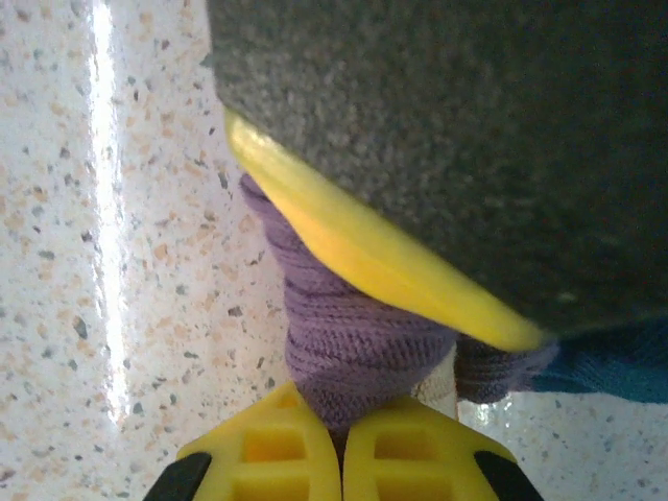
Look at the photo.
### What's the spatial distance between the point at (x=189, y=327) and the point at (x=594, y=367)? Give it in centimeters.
Approximately 10.5 centimetres.

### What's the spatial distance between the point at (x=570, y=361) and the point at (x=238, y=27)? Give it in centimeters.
Approximately 11.4 centimetres.

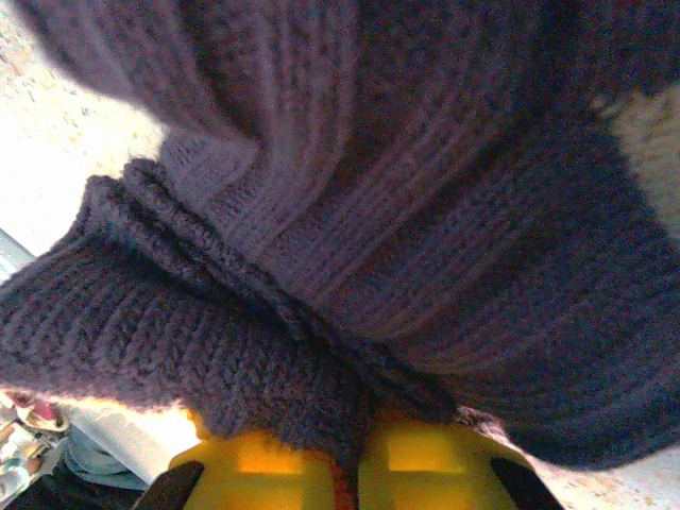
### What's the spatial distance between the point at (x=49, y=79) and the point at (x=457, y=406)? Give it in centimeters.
Approximately 11.0 centimetres.

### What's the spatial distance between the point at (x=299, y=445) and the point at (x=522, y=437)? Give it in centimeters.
Approximately 3.9 centimetres.

